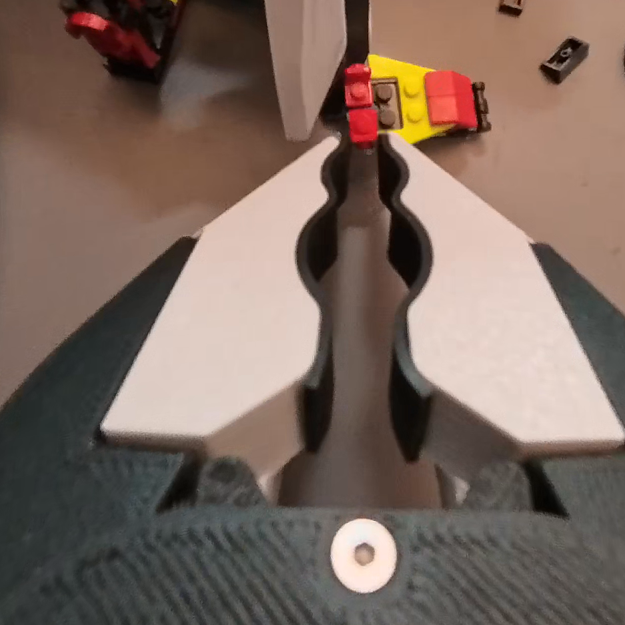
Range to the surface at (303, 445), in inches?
3.3 inches

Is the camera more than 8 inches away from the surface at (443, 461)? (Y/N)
N

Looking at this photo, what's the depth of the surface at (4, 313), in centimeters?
16.7 centimeters

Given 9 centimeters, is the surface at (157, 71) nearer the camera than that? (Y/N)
N

